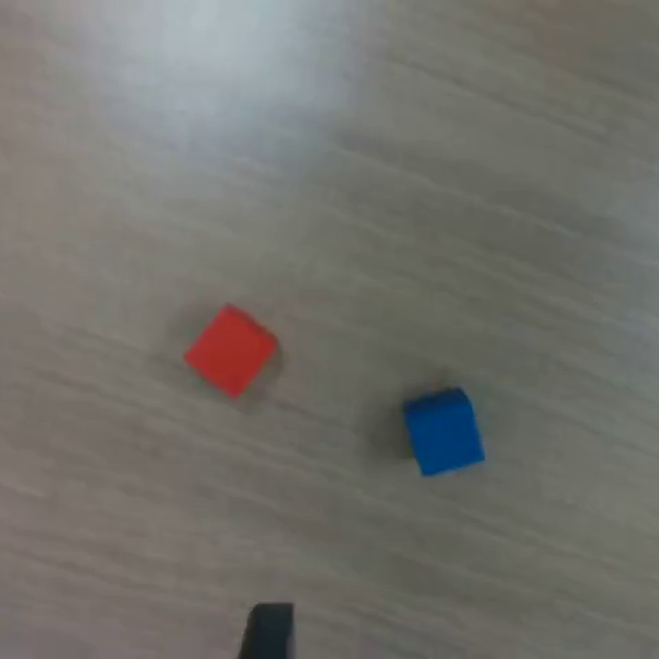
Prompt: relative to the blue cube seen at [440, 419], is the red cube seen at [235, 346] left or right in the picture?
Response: left

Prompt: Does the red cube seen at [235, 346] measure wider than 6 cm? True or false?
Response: false

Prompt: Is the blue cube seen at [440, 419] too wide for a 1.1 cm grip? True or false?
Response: true

